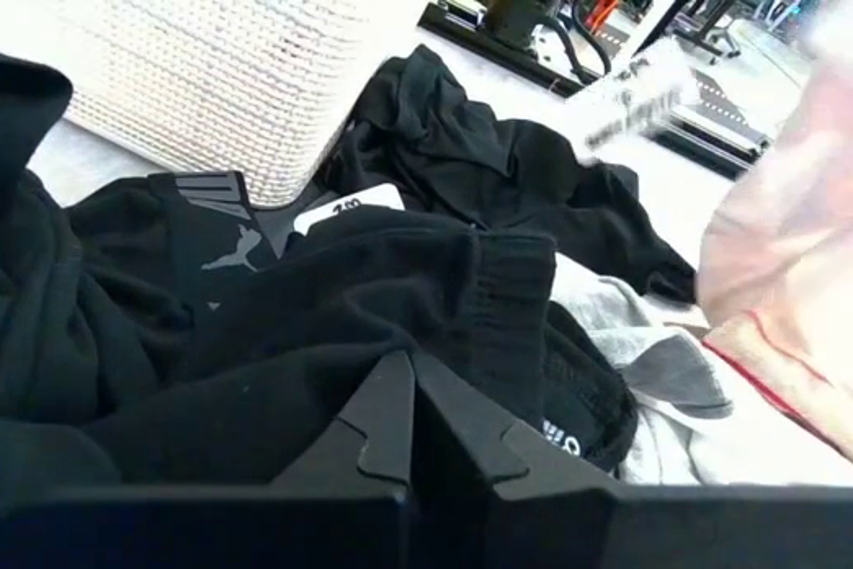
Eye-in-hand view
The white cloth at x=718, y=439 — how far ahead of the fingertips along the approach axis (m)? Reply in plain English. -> 0.050m.
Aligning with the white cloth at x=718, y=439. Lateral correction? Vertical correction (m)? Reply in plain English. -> 0.110m to the right and 0.050m down in the end effector's frame.
